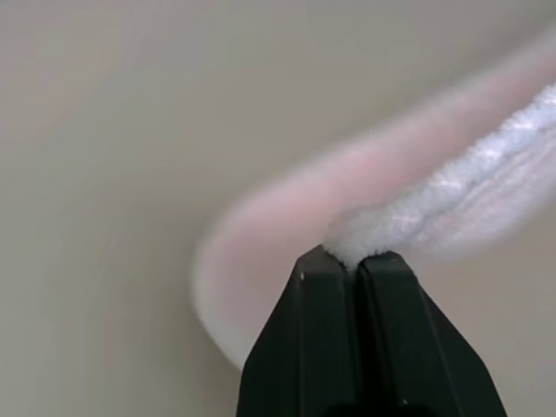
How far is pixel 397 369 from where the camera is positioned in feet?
0.202

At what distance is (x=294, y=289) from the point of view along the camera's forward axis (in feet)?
0.241

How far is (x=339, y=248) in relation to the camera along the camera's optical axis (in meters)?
0.093

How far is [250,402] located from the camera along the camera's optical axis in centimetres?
6.2

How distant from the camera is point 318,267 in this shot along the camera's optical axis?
0.258ft

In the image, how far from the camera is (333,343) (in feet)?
0.210

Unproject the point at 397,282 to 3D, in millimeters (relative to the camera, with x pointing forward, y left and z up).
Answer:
(75, -18, -11)

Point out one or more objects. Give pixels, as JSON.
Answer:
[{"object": "towel", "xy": [482, 168]}]

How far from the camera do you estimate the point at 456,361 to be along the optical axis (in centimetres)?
6.5

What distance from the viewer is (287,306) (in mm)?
72

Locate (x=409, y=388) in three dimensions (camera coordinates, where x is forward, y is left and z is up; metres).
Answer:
(0.060, -0.015, -0.021)
